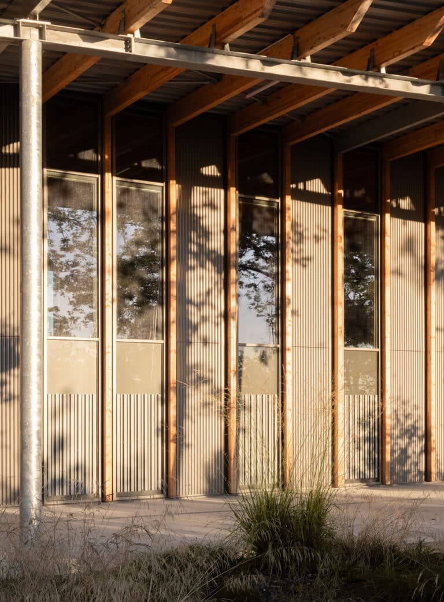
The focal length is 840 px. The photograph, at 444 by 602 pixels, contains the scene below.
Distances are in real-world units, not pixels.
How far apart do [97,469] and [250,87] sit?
439cm

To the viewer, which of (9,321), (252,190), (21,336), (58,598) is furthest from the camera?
(252,190)

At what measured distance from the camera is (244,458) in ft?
18.6

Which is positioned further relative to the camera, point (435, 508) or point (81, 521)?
point (435, 508)

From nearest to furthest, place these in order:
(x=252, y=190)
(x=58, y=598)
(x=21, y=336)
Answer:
(x=58, y=598) < (x=21, y=336) < (x=252, y=190)

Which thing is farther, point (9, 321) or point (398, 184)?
point (398, 184)

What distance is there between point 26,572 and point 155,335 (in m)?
5.06

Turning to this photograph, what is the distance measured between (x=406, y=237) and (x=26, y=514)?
23.3ft

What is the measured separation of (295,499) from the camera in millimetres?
5375

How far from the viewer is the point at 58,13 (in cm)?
748

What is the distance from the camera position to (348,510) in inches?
280

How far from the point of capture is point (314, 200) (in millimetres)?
10867

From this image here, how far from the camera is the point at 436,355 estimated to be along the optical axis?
1170 centimetres

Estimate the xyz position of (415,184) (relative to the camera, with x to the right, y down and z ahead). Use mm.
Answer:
(2698, -1617, 11742)

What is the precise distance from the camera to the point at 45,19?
24.8 feet

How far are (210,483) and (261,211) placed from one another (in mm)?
3349

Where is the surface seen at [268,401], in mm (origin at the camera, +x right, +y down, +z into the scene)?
(570, 1225, 10336)

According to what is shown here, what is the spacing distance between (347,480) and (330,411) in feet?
17.2

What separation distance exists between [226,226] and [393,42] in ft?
10.2

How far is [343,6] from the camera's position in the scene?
24.2 feet

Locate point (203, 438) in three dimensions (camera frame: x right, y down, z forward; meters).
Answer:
(-0.22, 1.60, 9.80)

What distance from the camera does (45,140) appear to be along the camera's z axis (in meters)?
9.07
